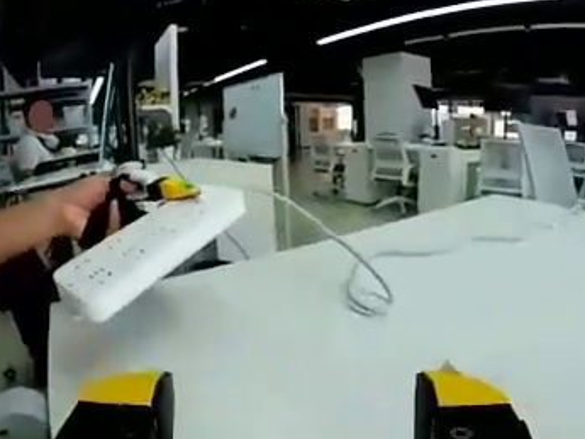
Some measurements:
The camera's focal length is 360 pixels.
Which of these two is further from the camera: the spot at column 441, row 175, the spot at column 219, row 243?
Answer: the spot at column 441, row 175
Which of these two is further from the camera: the spot at column 509, row 366, the spot at column 275, row 92?
Answer: the spot at column 275, row 92
Which of these two is further from the camera: the spot at column 550, row 419, the spot at column 412, row 194?
Answer: the spot at column 412, row 194
If I'm looking through this camera, how far away is the spot at column 239, row 139?
Answer: 2.76 metres
Give me the direct distance from the spot at column 219, row 243 to the spot at column 509, row 366.
Answer: 1.81 metres
How long would a straight line from the spot at column 239, row 139 to the spot at column 275, row 92 be?
Answer: 0.61 metres
